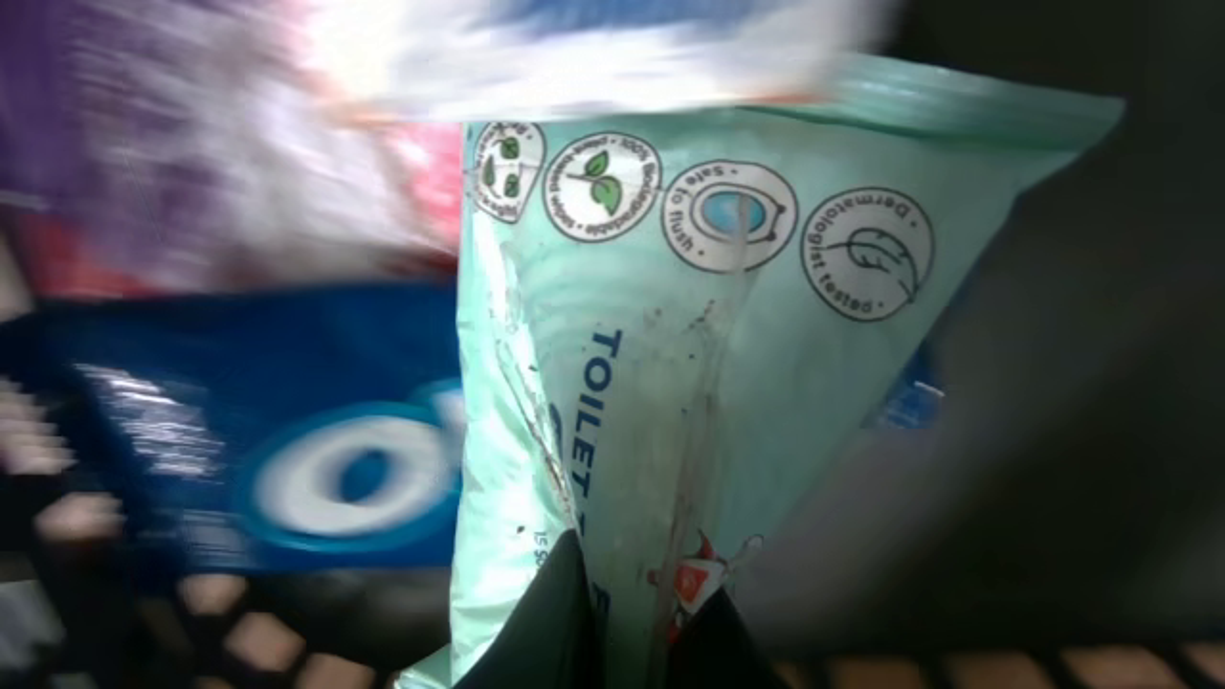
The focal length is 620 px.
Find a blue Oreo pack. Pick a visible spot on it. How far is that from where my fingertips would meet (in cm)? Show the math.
Where the fingertips would meet: at (610, 565), depth ≈ 9.5 cm
Blue Oreo pack: at (257, 410), depth ≈ 10.0 cm
Forward = object depth − fingertip depth = 10.0 − 9.5 = 0.5 cm
Right of the fingertips ≈ -5.7 cm
Down from the fingertips ≈ -2.3 cm
Straight-line distance = √(forward² + right² + down²) = √(0.5² + (-5.7)² + (-2.3)²) = 6.2 cm
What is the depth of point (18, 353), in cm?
9.5
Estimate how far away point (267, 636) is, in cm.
19.3
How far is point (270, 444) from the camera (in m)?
0.102
